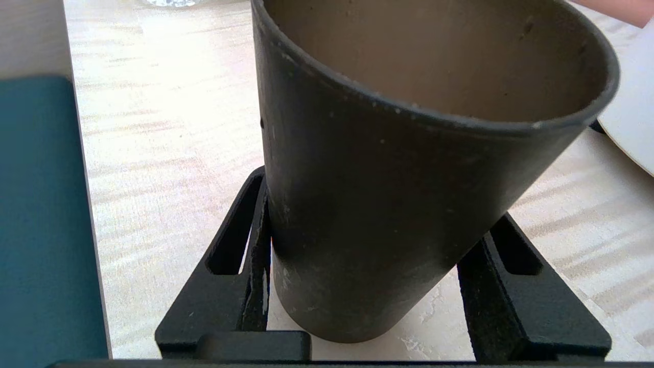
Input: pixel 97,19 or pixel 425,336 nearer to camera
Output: pixel 425,336
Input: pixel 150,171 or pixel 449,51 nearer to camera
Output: pixel 449,51
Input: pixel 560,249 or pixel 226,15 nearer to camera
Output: pixel 560,249
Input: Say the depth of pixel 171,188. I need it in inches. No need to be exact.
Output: 7
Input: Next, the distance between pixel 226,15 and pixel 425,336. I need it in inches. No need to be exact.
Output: 13
